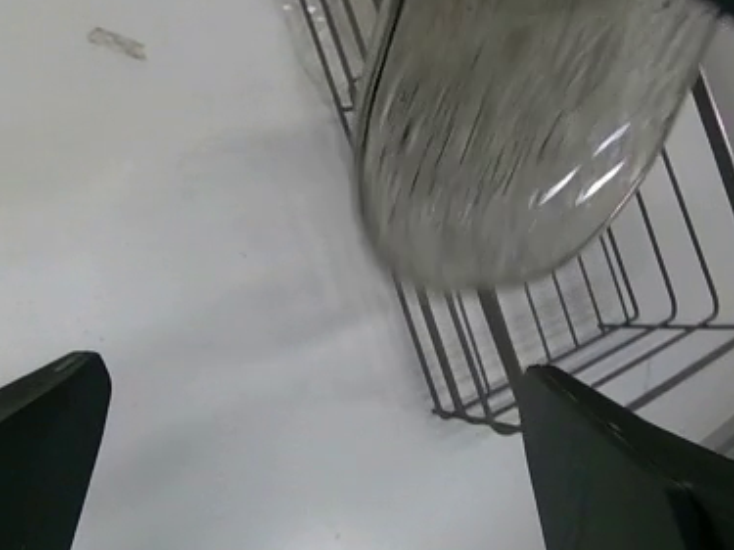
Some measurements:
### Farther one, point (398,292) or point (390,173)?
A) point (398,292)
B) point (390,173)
A) point (398,292)

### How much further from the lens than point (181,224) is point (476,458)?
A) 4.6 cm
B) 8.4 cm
B) 8.4 cm

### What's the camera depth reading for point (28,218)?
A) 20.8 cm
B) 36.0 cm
B) 36.0 cm

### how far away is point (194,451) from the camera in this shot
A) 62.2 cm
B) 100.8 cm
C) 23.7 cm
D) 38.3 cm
D) 38.3 cm

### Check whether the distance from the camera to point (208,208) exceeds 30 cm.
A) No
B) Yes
B) Yes

